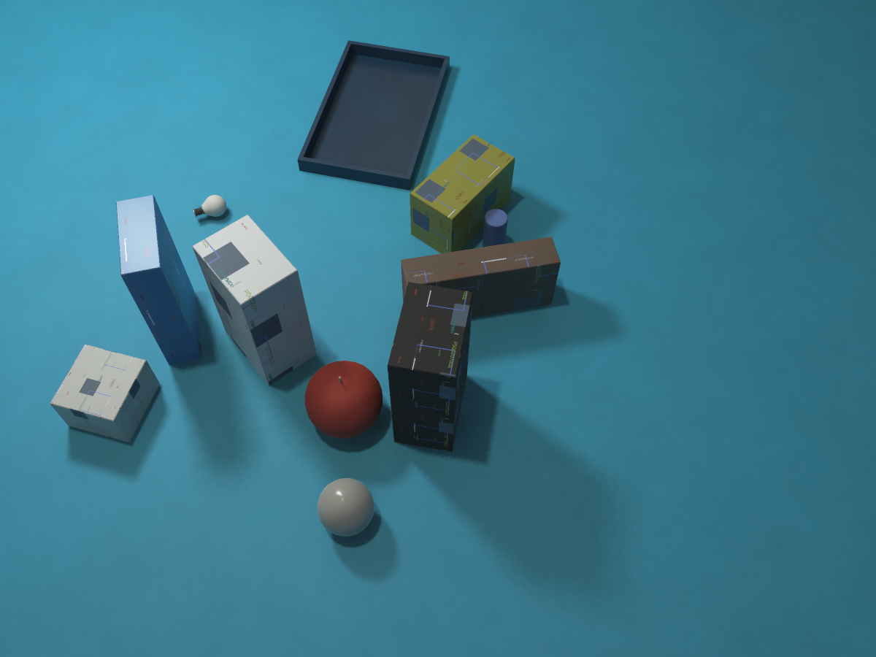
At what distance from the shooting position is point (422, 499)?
0.870m

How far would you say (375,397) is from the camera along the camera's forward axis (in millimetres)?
868

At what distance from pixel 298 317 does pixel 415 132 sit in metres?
0.385

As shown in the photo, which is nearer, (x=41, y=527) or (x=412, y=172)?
(x=41, y=527)

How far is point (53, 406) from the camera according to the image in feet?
2.851

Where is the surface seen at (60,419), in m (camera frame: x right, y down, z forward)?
(-0.412, 0.099, 0.915)

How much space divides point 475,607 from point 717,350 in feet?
1.339

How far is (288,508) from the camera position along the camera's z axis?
34.01 inches

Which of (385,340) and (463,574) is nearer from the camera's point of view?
(463,574)

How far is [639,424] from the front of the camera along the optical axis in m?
0.917

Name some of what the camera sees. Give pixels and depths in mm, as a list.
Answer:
- tray (375, 115): 1160 mm
- bulb (212, 206): 1046 mm

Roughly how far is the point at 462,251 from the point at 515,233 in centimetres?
14.4

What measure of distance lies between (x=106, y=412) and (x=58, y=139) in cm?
47.5

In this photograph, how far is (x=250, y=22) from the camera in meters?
1.268

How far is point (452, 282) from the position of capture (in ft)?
3.016

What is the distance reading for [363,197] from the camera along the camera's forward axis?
1.086m

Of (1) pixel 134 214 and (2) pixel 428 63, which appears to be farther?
(2) pixel 428 63

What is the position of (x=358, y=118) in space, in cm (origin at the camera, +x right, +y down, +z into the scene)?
(-10.9, -29.0, 115.7)
